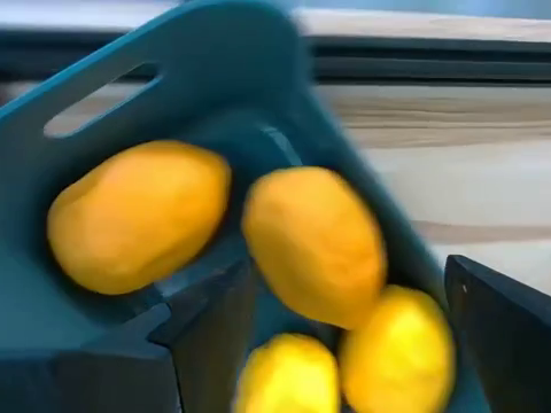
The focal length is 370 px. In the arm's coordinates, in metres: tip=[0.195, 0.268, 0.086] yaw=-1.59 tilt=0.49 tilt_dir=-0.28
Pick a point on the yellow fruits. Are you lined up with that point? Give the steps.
Yellow fruits: at (313, 248)
Where the gripper would land: (333, 269)
Error right in the picture ≈ -0.008 m
Error up in the picture ≈ 0.009 m
Picture right, in the arm's axes = (cos(yaw), sin(yaw)) = (cos(-1.59), sin(-1.59)) = (-0.019, -1.000)
Picture up, in the arm's axes = (-sin(yaw), cos(yaw)) = (1.000, -0.019)
Move = error right × picture right + error up × picture up = -0.008 × (-0.019, -1.000) + 0.009 × (1.000, -0.019) = (0.009, 0.008) m
Target = tip + move = (0.195, 0.268) + (0.009, 0.008) = (0.204, 0.276) m
Distance to move = √(0.009² + 0.008²) = 0.012 m
Lined up (within 0.02 m)? 0.012 < 0.02, so yes
